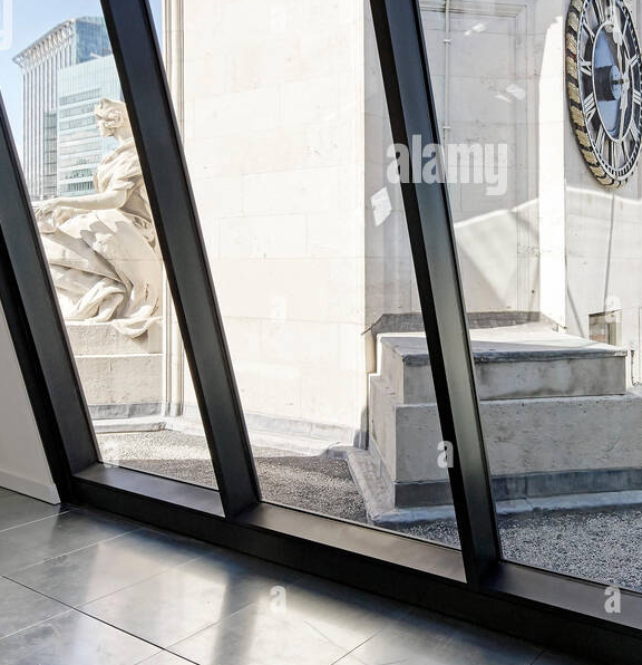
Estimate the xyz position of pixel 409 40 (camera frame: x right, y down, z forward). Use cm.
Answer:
(25, -82, 208)

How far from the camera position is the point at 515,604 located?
2.31 metres

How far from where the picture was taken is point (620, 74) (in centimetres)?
350

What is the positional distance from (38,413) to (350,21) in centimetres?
240

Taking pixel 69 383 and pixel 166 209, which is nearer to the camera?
pixel 166 209

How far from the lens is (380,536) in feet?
9.12

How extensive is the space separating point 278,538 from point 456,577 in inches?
29.3

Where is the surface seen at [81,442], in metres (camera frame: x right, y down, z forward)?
(-1.05, 0.46, 3.91)

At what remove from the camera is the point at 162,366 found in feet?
15.0

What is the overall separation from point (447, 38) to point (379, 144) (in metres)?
0.65

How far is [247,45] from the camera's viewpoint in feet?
14.2

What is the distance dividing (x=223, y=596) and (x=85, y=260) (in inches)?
93.7

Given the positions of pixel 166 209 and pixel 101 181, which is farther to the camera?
pixel 101 181

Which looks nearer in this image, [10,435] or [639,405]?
[639,405]

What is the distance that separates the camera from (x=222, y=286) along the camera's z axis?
468 cm

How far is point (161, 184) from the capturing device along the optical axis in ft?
9.50

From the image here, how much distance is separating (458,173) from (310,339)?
1.20 metres

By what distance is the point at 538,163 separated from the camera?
3.80 meters

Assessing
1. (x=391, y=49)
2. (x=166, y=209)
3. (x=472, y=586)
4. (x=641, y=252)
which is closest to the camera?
(x=391, y=49)

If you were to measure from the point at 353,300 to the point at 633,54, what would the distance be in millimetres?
1873

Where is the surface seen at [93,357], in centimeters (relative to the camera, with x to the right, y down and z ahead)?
(-118, 9, 452)

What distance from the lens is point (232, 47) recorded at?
14.4 feet

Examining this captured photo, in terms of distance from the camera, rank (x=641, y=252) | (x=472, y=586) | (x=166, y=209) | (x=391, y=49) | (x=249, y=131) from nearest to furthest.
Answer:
(x=391, y=49)
(x=472, y=586)
(x=166, y=209)
(x=641, y=252)
(x=249, y=131)
